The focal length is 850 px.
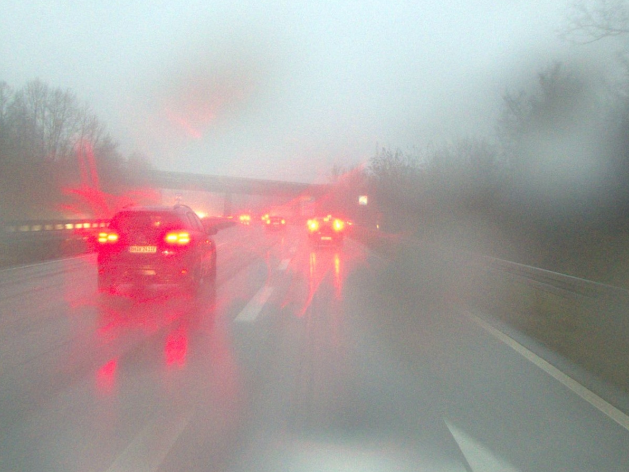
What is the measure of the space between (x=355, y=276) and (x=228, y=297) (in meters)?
49.2

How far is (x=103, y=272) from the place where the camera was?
1464 centimetres

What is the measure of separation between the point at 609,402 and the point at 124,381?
30.2 ft

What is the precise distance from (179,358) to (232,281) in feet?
4.99

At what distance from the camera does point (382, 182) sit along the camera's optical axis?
6358 centimetres

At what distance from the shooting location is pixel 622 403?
274 inches

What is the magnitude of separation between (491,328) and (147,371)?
596 cm

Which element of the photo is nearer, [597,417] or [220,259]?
[597,417]

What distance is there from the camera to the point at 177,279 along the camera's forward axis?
1461 centimetres

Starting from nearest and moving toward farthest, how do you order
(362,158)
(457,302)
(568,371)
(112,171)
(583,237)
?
(568,371) < (112,171) < (457,302) < (583,237) < (362,158)

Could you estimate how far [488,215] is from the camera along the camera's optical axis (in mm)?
51082

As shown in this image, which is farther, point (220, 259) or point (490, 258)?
point (490, 258)

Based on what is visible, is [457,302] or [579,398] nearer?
[579,398]

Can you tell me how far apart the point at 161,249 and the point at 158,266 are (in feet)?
0.94

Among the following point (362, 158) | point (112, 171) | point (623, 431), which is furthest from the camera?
point (362, 158)

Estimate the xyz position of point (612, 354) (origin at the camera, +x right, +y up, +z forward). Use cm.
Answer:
(335, -126, 947)

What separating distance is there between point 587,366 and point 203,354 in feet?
24.2

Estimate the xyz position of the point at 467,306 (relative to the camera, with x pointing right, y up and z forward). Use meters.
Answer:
(2.64, -1.15, 14.60)

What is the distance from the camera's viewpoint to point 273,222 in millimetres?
70086

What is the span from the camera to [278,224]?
2761 inches

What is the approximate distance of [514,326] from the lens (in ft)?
40.4

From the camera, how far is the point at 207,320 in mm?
14714

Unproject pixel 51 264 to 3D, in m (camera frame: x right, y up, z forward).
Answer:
(-4.32, -0.45, 14.27)
